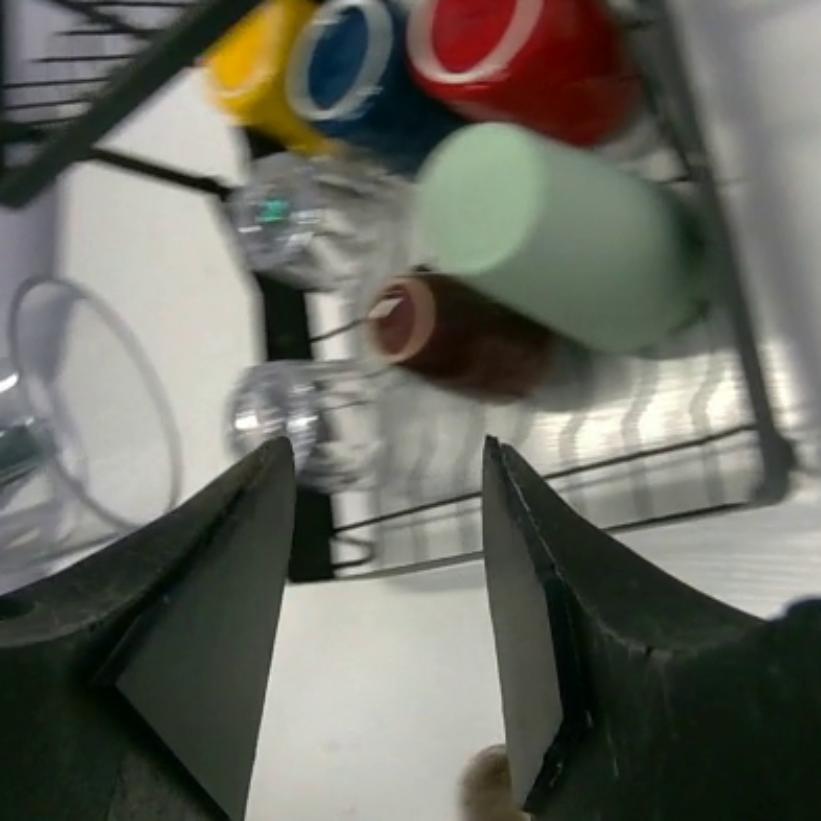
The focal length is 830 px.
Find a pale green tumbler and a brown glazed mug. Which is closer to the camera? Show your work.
Pale green tumbler: at (560, 235), depth ≈ 30.7 cm
Brown glazed mug: at (435, 329), depth ≈ 37.8 cm
Compare the depths: 30.7 < 37.8
Answer: pale green tumbler
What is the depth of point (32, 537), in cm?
22.4
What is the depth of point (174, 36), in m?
0.30
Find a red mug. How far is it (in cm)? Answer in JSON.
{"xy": [514, 40], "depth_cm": 36.6}
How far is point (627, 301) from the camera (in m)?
0.35
